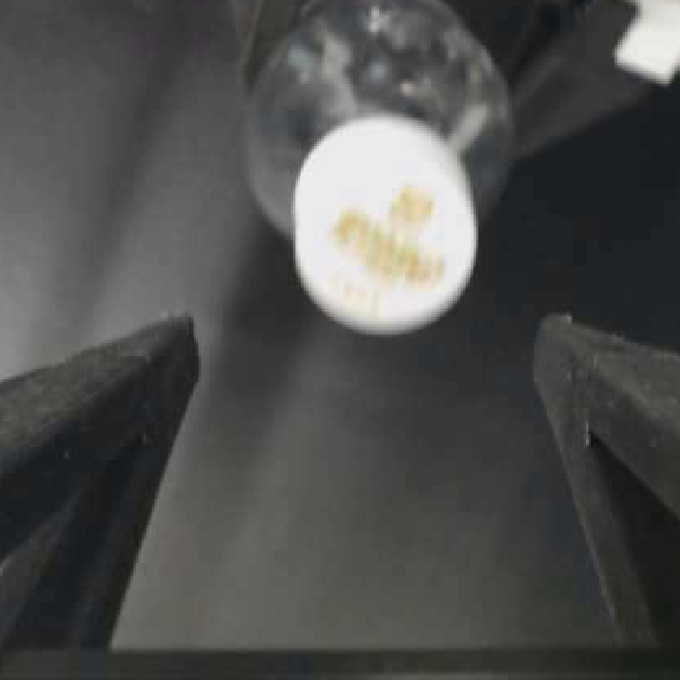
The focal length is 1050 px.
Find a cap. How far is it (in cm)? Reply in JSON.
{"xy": [382, 224], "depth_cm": 17.9}
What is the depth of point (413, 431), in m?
0.42
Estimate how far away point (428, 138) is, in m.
0.19
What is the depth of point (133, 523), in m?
0.13
